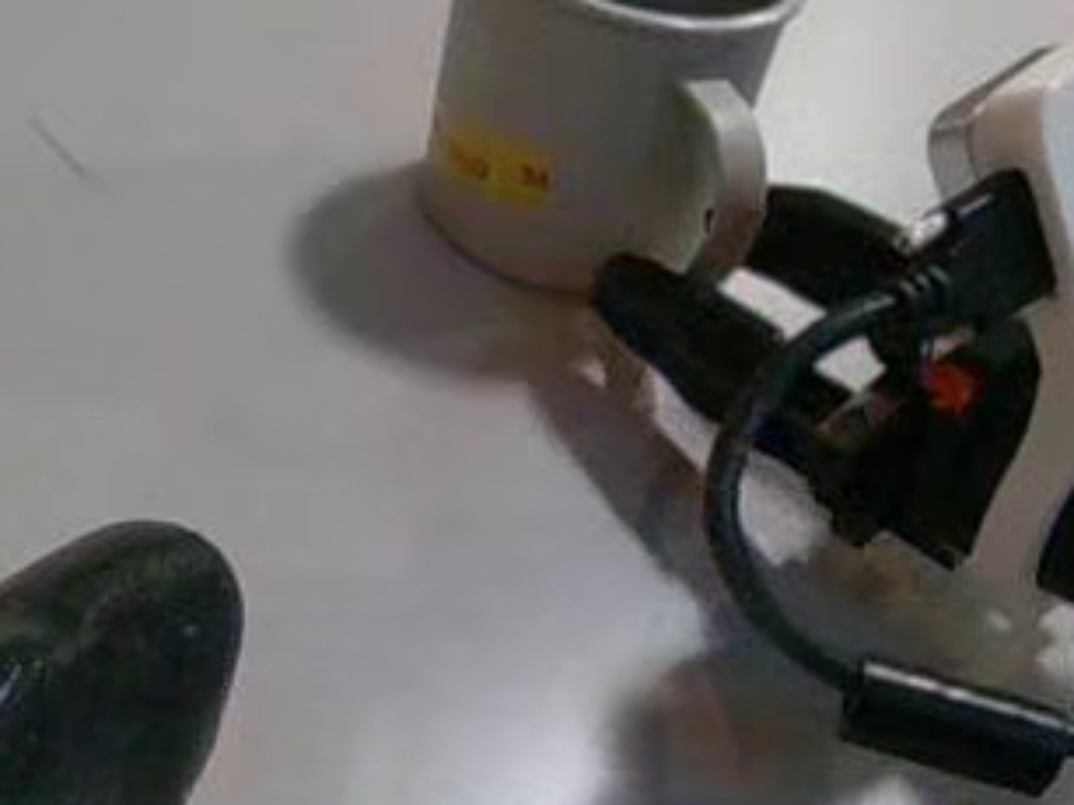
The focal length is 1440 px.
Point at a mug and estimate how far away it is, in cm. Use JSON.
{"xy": [596, 71], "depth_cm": 31.1}
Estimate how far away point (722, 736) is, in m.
0.273
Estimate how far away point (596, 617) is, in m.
0.288
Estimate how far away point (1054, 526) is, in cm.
26.4
